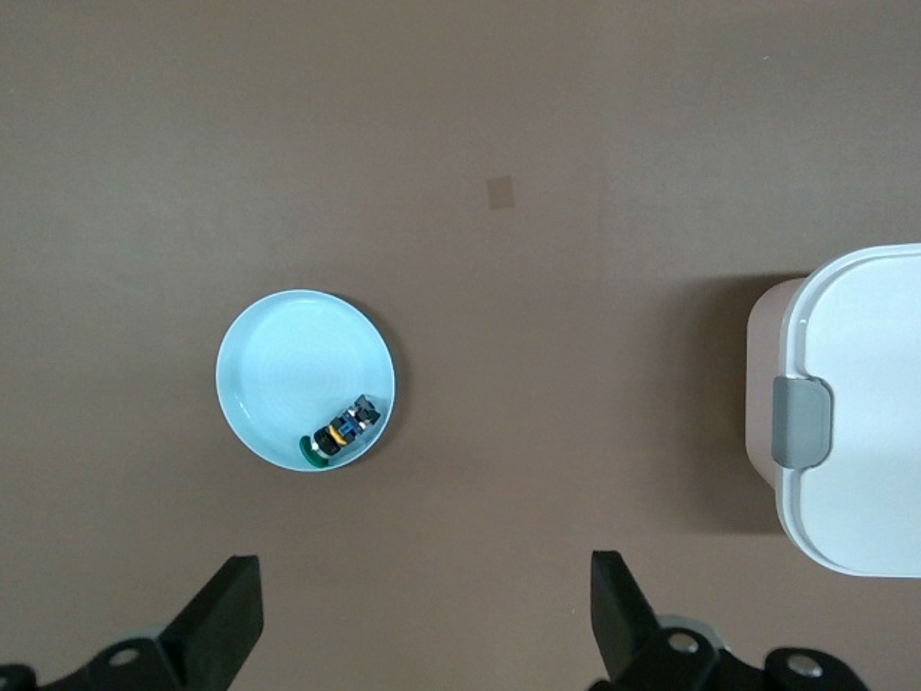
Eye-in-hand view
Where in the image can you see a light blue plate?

(288, 367)

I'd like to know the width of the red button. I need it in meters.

I can't tell, because I don't see any red button.

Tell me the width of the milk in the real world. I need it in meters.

I don't see any milk in this image.

